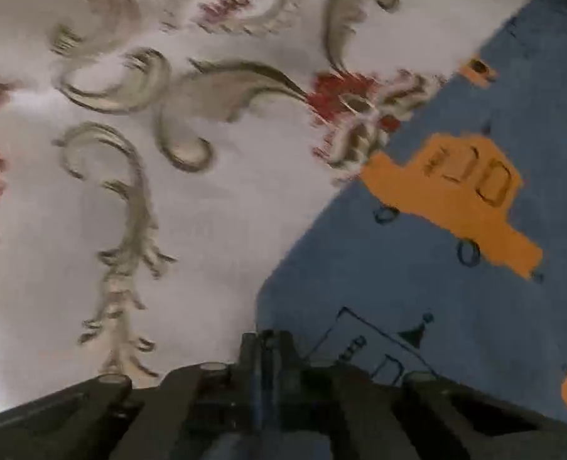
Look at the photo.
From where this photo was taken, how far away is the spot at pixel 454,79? 8.3 in
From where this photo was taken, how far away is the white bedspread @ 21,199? 7.8 in
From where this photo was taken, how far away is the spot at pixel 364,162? 8.1 in
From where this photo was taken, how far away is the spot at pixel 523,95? 7.4 in
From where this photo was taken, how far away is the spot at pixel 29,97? 8.2 in
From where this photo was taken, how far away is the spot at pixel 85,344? 7.4 in
